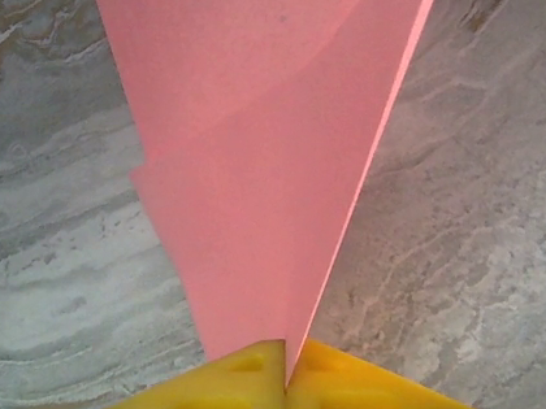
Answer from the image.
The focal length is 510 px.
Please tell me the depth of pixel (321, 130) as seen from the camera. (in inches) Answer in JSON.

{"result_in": 4.2}

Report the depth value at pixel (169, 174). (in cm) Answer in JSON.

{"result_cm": 11.4}

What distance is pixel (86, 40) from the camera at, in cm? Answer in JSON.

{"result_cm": 11.7}

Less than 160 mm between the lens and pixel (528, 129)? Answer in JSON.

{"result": true}

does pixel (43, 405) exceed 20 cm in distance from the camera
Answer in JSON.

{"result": false}

